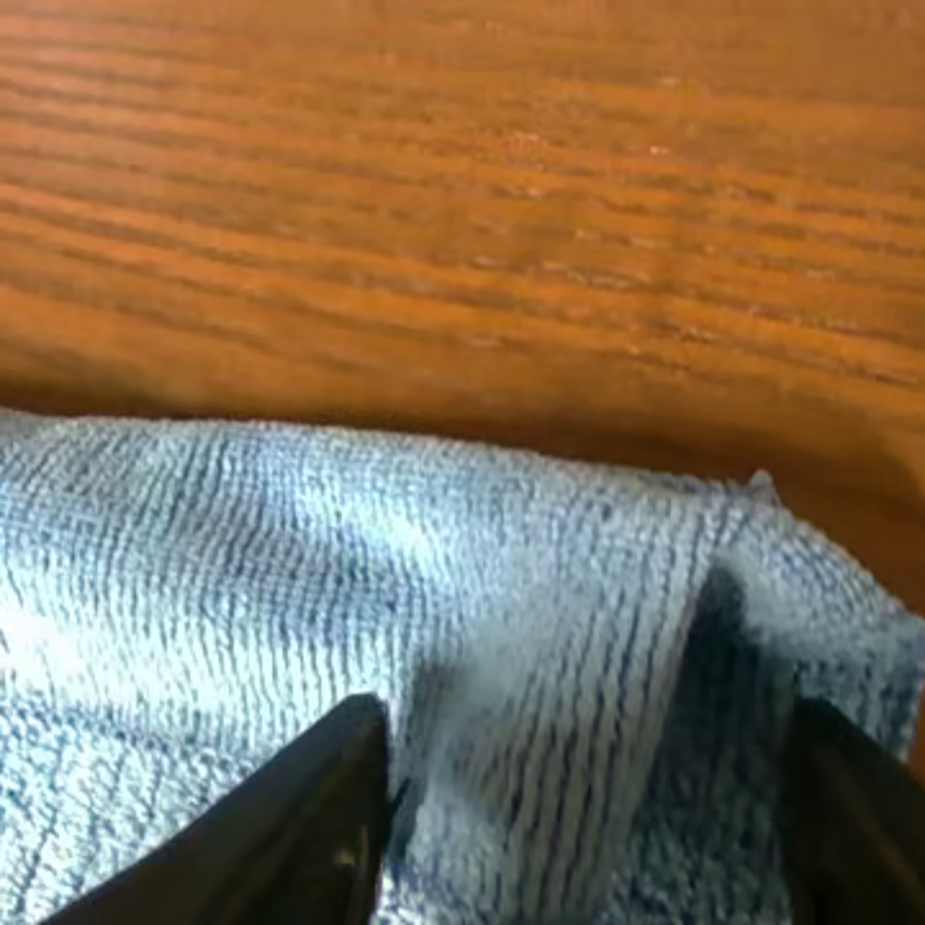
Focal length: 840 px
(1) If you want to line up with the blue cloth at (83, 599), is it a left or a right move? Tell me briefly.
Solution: Left, I think.
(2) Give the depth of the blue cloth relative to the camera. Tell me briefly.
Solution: Depth: 108 mm.
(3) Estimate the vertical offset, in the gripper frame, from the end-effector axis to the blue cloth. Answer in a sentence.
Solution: Move 9 mm up.
